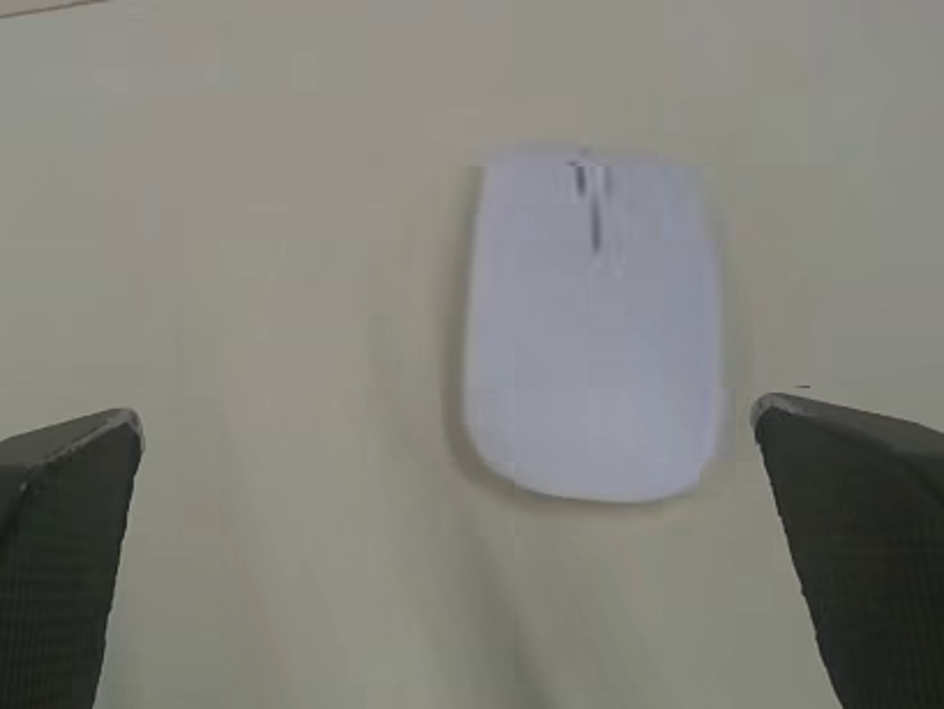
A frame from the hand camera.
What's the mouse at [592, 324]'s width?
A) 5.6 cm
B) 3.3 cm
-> A
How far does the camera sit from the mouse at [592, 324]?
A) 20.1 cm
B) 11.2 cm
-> A
